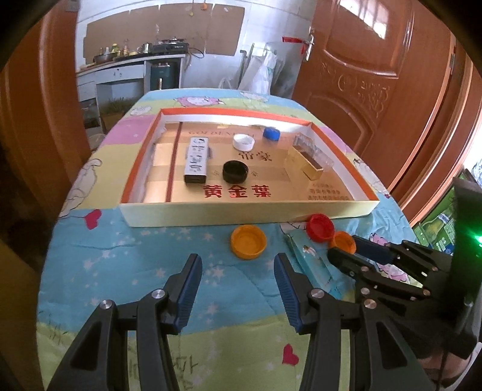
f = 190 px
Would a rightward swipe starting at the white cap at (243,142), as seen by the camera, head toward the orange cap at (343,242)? Yes
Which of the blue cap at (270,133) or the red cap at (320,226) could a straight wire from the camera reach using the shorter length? The red cap
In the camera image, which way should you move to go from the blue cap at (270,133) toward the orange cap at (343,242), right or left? Right
